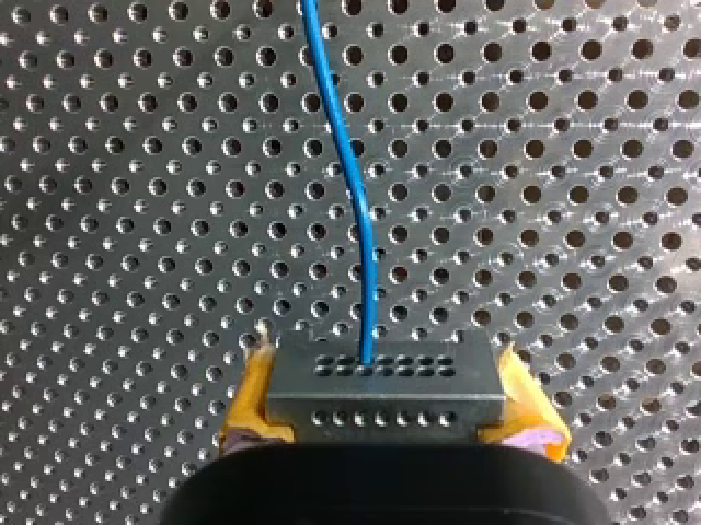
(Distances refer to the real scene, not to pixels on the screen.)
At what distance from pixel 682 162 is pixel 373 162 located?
0.13 m

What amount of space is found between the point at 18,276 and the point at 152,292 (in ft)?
0.26

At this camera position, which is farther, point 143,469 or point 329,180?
point 143,469

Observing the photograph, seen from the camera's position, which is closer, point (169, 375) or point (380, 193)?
point (380, 193)

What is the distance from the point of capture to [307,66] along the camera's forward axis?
0.30 m

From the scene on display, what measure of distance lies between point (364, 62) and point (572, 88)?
0.296 feet

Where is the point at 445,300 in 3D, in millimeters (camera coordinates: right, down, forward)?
(46, 18, 316)

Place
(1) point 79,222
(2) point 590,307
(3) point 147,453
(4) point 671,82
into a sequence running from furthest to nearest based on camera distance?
(3) point 147,453, (1) point 79,222, (2) point 590,307, (4) point 671,82

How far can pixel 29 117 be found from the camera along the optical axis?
0.34 m

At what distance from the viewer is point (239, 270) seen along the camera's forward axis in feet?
1.11

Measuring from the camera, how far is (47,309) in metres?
0.37

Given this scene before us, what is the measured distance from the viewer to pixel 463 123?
0.971 feet

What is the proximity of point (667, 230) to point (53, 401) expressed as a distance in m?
0.34

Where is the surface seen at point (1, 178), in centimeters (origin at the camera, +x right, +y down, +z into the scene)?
(-18.0, -4.3, 35.0)

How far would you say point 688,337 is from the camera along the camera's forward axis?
0.30 m

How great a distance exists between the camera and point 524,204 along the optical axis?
0.969 feet

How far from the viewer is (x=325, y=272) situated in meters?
0.33

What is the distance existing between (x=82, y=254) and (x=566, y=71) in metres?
0.26

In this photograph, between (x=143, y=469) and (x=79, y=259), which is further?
(x=143, y=469)

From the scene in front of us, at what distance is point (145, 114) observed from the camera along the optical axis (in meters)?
0.32

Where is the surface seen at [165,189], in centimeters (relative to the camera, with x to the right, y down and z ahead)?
(-9.3, -3.7, 33.7)

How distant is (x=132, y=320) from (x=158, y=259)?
40mm

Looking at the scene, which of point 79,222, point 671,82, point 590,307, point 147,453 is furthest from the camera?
point 147,453
